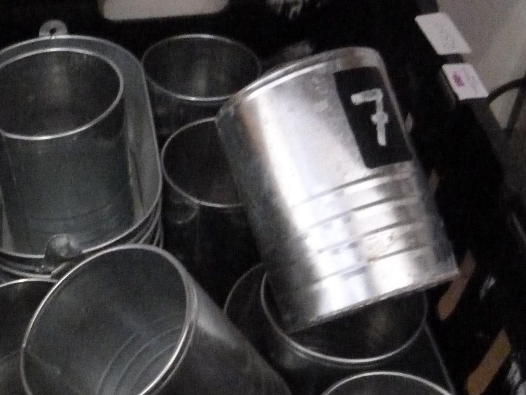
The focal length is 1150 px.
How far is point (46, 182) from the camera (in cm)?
83.8
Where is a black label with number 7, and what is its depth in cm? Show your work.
Position in the image: (371, 116)
Edges: (352, 70), (391, 162)
Apparent size = sqrt((391 - 352)**2 + (162 - 70)**2) = 100 px
True size ~ 6.2 cm
Distance = focal length * true size / apparent size = 1150 * 6.2 / 100 = 71.3 cm
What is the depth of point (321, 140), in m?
0.712
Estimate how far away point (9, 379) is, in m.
0.883
